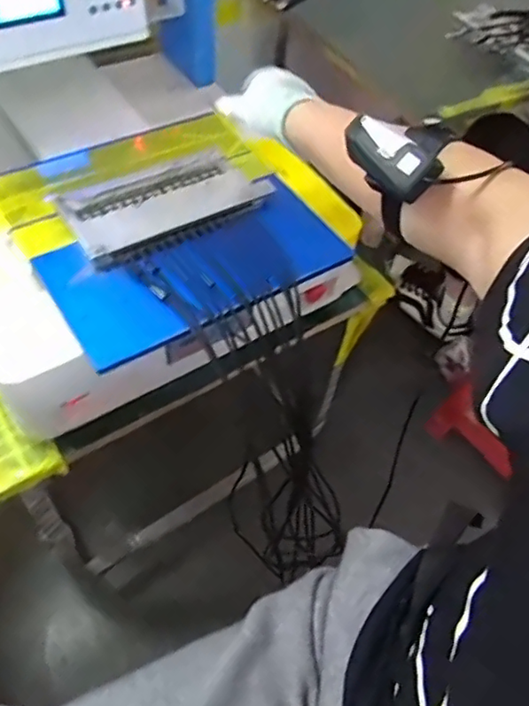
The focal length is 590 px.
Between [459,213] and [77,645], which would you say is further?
[77,645]

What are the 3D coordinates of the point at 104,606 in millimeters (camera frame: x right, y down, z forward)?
(-280, 443, 1033)

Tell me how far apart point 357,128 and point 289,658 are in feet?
1.30

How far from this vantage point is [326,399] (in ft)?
3.45

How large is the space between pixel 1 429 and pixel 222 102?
426mm

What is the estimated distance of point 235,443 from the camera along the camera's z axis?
1079mm

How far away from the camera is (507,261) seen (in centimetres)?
32.0

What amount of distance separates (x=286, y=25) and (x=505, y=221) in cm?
80.0

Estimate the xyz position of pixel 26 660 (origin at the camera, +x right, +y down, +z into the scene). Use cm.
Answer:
(-42.7, 55.1, 106.1)

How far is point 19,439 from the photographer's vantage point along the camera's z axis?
25.79 inches

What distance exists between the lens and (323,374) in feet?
3.29

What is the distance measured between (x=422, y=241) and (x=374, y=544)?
0.831ft

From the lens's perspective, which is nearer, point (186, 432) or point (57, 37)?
point (57, 37)

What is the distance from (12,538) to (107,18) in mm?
918

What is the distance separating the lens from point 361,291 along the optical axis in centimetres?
84.3

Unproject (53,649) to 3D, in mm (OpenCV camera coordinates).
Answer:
(-383, 539, 1074)

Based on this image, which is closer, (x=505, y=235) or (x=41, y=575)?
(x=505, y=235)

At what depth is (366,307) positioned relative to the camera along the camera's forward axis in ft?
2.82

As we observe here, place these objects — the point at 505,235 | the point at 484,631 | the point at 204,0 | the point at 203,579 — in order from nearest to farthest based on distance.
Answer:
1. the point at 484,631
2. the point at 505,235
3. the point at 204,0
4. the point at 203,579

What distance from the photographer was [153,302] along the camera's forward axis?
1.862ft

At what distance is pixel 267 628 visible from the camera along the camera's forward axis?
1.576 ft

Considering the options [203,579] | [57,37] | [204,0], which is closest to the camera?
[57,37]

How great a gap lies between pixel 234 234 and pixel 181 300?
0.10 metres
